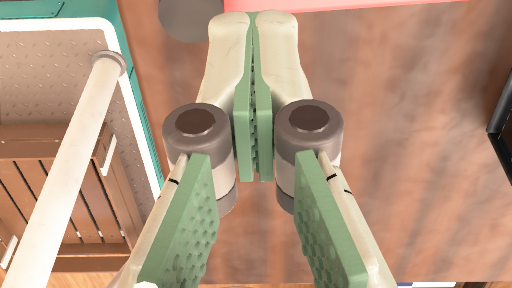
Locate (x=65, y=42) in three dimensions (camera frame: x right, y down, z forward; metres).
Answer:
(-0.408, -0.217, 1.024)

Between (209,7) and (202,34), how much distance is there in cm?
1.2

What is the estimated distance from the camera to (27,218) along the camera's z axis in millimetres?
1450

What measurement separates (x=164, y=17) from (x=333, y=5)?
7.1cm

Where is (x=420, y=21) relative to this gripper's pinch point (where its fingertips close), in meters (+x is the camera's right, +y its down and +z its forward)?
(0.129, -0.076, 0.237)

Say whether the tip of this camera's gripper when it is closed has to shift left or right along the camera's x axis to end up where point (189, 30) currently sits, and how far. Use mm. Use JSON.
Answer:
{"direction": "left", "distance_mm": 26}

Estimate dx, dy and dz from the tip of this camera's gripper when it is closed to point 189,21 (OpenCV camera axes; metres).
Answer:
(-0.026, -0.029, 0.054)

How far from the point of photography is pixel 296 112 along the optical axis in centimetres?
10.2

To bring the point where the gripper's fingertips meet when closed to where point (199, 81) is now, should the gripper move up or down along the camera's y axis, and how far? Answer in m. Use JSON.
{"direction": "up", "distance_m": 0.035}

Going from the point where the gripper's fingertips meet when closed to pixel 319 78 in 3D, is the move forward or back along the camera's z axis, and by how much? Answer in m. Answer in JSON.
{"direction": "forward", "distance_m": 0.278}

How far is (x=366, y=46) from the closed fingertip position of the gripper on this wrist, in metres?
0.276

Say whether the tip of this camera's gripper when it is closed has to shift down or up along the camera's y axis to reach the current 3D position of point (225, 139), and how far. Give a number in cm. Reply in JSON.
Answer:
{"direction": "down", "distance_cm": 1.9}

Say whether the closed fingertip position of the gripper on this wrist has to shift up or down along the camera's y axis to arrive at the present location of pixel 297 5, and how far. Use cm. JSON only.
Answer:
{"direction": "up", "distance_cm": 3.8}

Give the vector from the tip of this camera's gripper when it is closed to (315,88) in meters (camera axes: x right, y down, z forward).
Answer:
(0.053, -0.029, 0.285)

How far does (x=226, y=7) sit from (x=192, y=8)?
0.063ft

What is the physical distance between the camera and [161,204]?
0.088 m

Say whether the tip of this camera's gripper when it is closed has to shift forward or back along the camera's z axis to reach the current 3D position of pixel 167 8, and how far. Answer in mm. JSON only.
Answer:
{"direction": "forward", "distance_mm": 50}

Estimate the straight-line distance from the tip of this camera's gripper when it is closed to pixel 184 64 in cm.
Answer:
27.9

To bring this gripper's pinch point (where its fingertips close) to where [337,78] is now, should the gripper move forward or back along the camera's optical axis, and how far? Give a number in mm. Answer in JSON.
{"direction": "forward", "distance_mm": 277}

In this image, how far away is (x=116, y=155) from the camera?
1.250 metres
